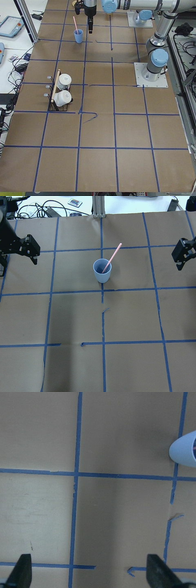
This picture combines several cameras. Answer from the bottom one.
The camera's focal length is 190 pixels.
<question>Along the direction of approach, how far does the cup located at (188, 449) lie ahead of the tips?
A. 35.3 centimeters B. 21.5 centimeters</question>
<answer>B. 21.5 centimeters</answer>
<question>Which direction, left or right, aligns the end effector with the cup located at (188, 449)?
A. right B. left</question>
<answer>A. right</answer>
